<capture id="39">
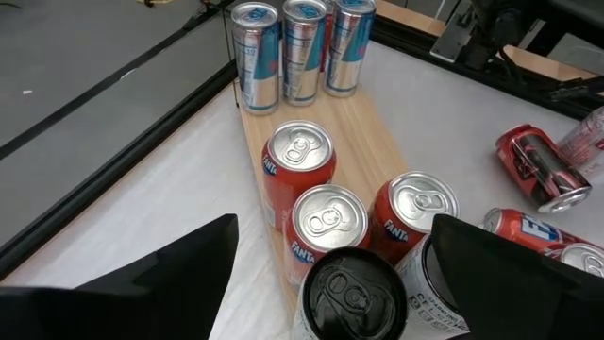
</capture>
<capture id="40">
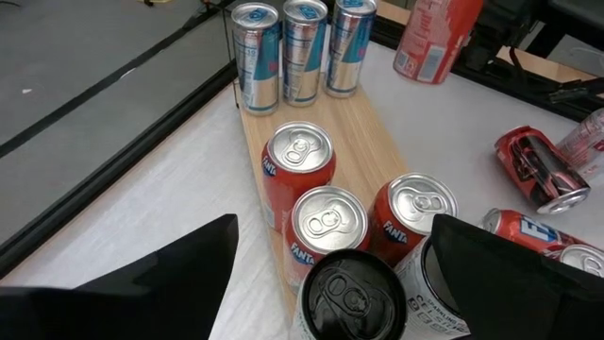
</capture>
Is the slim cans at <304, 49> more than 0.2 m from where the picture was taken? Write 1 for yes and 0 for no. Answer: 1
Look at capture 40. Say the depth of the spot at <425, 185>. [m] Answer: 0.238 m
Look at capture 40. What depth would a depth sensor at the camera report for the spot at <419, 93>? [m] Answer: 0.559 m
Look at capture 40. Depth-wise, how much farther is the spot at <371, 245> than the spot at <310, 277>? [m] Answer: 0.090 m
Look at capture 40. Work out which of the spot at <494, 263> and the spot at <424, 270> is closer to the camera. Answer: the spot at <494, 263>
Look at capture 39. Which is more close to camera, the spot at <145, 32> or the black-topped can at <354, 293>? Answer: the black-topped can at <354, 293>
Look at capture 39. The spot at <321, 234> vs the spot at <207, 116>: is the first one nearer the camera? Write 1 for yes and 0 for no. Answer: 1
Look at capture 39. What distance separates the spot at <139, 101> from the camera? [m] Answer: 1.712 m
